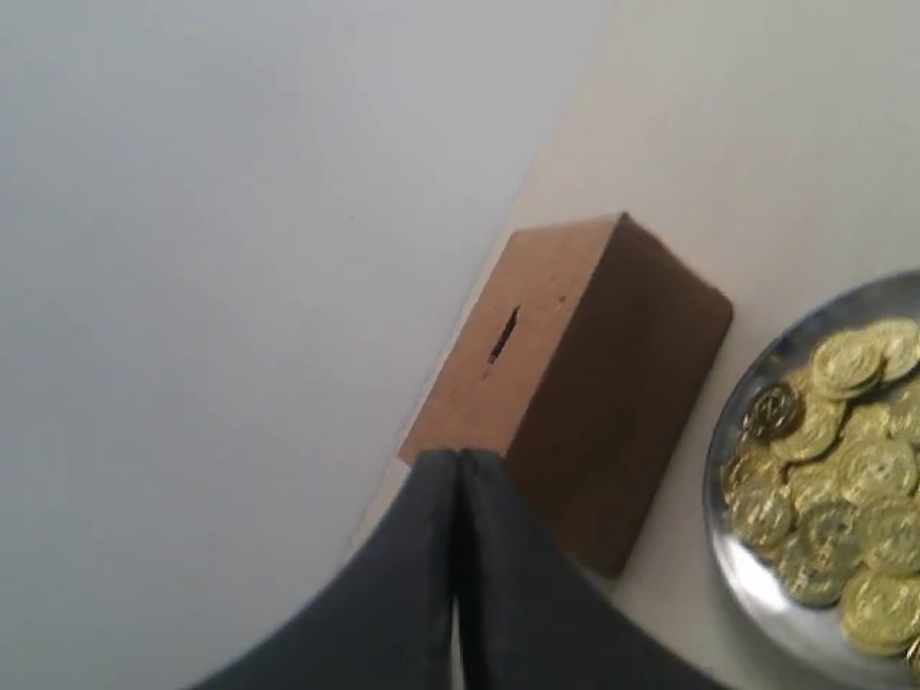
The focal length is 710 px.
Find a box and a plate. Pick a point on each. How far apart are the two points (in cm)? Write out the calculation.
Box: at (575, 374), depth: about 40.0 cm
Plate: at (736, 562), depth: about 34.4 cm
Offset in the image plane: about 10.9 cm
Depth offset = 40.0 - 34.4 = 5.6 cm
Total distance = sqrt(offset in the image plane^2 + depth offset^2) = sqrt(10.9^2 + 5.6^2) = 12.3 cm
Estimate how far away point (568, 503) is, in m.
0.398
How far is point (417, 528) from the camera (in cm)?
8.9
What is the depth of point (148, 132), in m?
0.666
